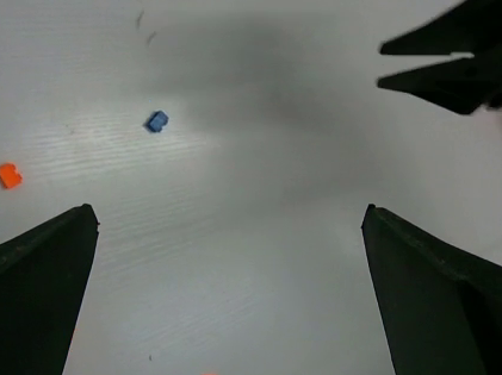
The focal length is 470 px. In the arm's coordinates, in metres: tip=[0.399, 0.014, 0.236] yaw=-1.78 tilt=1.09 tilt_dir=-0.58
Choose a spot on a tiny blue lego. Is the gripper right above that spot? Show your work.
Tiny blue lego: at (157, 120)
Where the gripper would land: (61, 214)
Error right in the picture ≈ 0.071 m
Error up in the picture ≈ 0.074 m
Picture right, in the arm's axes = (cos(yaw), sin(yaw)) = (cos(-1.78), sin(-1.78)) = (-0.208, -0.978)
Picture up, in the arm's axes = (-sin(yaw), cos(yaw)) = (0.978, -0.208)
Move = error right × picture right + error up × picture up = 0.071 × (-0.208, -0.978) + 0.074 × (0.978, -0.208) = (0.058, -0.085) m
Target = tip + move = (0.399, 0.014) + (0.058, -0.085) = (0.457, -0.071) m
Distance to move = √(0.058² + (-0.085)²) = 0.103 m
Lined up (within 0.02 m)? 0.103 ≥ 0.02, so no
